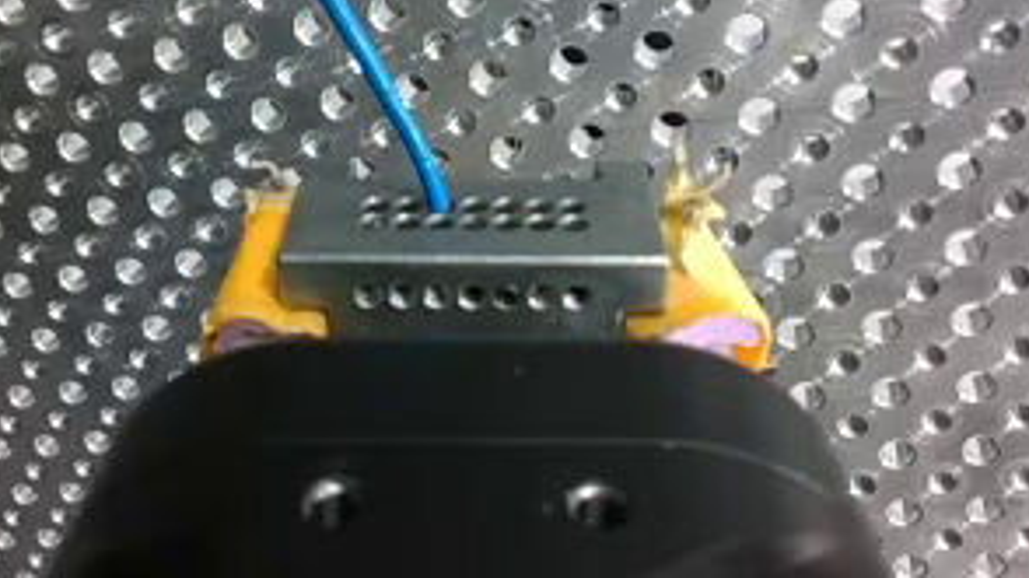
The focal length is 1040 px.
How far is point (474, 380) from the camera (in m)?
0.085
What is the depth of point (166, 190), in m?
0.294
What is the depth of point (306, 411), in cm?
8.2
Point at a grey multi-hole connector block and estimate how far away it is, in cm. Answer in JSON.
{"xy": [537, 264], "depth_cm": 11.5}
